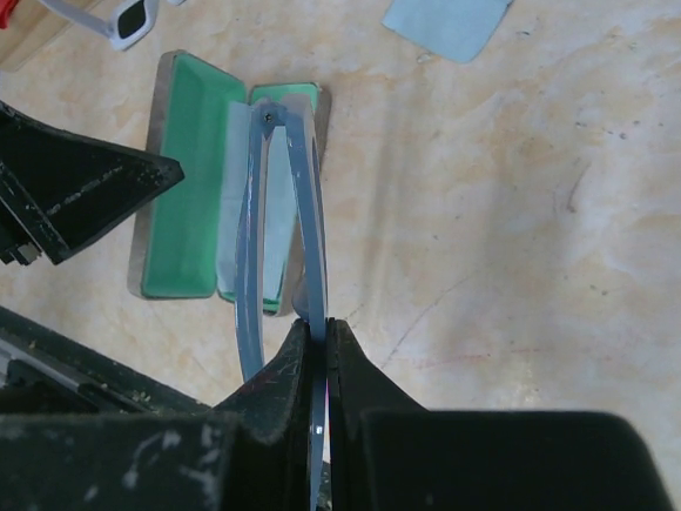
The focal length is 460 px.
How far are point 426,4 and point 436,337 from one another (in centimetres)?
20.0

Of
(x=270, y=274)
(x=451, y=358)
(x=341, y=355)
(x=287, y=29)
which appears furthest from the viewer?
(x=287, y=29)

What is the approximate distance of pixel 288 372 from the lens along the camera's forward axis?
0.097m

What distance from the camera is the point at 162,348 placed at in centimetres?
40.5

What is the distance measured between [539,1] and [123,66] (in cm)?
39.7

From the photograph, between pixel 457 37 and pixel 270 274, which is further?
pixel 270 274

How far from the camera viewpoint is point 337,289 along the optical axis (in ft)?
1.004

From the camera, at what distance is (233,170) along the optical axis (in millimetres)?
324

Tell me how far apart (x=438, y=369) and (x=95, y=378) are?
0.393 m

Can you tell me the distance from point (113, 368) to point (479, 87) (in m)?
0.419

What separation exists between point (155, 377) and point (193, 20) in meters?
0.319

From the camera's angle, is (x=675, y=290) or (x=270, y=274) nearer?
(x=675, y=290)

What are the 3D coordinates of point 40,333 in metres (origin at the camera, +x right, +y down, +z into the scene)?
(-0.362, 0.093, 0.546)

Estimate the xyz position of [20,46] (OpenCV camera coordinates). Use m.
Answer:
(-0.391, -0.256, 0.559)

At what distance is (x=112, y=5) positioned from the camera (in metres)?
0.483

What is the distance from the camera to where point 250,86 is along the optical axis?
1.187 feet

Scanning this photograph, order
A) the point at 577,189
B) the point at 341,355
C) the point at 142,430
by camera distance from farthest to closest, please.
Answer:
the point at 577,189 → the point at 341,355 → the point at 142,430

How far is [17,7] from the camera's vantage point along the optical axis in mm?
496

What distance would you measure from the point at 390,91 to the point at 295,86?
6.9 centimetres

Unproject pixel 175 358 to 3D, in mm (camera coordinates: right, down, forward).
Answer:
(-143, 89, 395)

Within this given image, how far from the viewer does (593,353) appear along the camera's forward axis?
222mm

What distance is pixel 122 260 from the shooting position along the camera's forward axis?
447 millimetres
